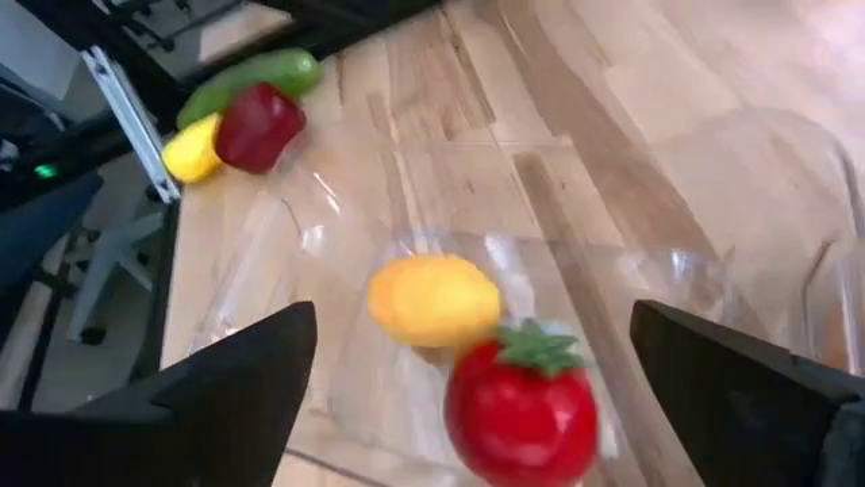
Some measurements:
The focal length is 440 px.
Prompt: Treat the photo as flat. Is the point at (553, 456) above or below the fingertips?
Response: below

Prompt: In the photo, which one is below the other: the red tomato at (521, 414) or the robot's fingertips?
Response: the red tomato at (521, 414)

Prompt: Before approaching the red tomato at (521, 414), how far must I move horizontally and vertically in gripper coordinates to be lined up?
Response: right: 2.2 centimetres / down: 7.1 centimetres

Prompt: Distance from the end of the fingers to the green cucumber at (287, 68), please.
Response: approx. 41.7 centimetres

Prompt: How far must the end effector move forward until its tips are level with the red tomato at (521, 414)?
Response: approx. 4.7 centimetres

